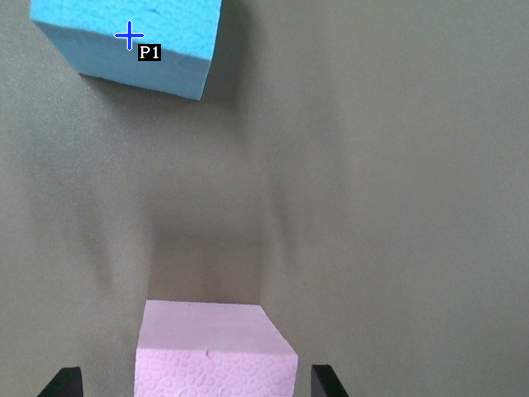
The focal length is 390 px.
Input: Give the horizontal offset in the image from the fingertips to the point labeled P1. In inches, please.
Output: 0.8 inches left
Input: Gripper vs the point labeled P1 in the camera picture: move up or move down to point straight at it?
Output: Up
